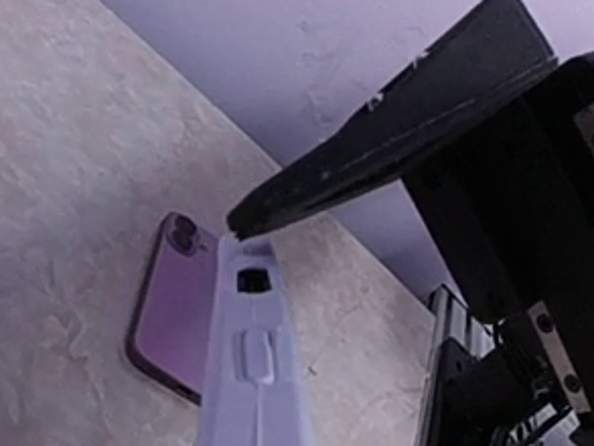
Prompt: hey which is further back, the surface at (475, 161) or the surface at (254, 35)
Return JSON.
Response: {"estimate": "surface at (254, 35)"}

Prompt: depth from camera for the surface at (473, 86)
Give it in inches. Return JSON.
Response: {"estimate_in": 5.8}

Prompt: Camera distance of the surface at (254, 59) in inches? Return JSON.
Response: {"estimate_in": 28.9}

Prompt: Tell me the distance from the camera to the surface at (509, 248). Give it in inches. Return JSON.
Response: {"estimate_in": 7.2}

